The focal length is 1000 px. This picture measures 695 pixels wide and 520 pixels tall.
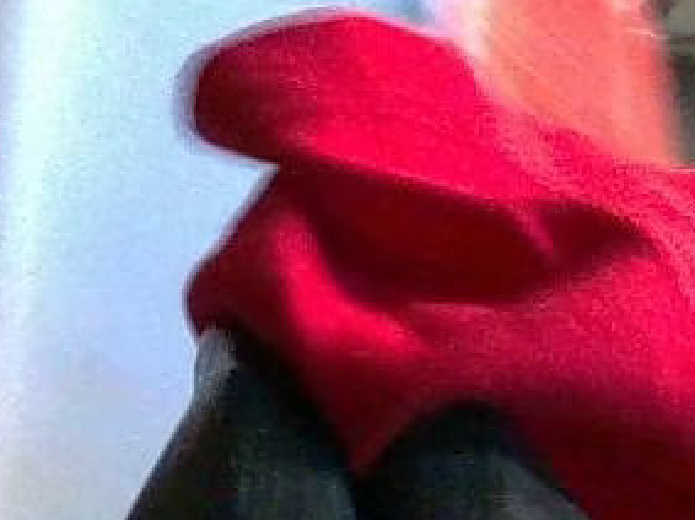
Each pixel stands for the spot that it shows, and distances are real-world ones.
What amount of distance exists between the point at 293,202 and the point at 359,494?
0.024 metres

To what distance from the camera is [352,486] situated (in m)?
0.067

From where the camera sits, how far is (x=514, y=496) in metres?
0.064

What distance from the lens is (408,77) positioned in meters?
0.085

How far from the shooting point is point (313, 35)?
0.089 meters

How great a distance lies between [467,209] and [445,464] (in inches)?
0.78

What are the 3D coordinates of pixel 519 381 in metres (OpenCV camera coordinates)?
(0.012, 0.008, 0.070)

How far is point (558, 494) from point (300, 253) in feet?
0.081

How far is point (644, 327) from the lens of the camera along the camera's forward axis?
2.84 inches

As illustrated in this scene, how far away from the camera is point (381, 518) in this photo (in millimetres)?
65

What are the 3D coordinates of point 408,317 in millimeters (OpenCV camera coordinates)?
(4, 4, 74)

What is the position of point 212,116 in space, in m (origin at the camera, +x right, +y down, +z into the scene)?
(-0.012, -0.013, 0.087)

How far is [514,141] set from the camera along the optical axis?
0.083 m

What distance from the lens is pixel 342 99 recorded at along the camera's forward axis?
0.082 metres

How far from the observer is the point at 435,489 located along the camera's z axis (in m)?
0.064
